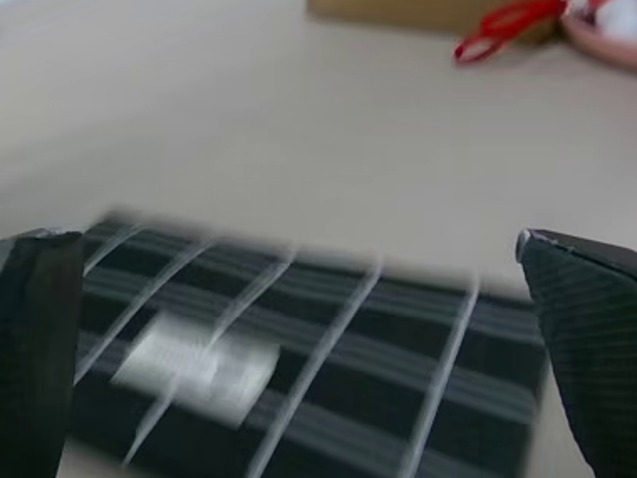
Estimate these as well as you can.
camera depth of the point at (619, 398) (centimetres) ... 8
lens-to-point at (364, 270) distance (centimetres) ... 27
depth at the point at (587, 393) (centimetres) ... 9
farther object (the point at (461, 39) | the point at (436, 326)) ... point at (461, 39)
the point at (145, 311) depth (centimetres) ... 25
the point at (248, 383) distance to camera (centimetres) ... 22
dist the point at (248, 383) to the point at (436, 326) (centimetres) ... 7
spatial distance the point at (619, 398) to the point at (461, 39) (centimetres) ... 49
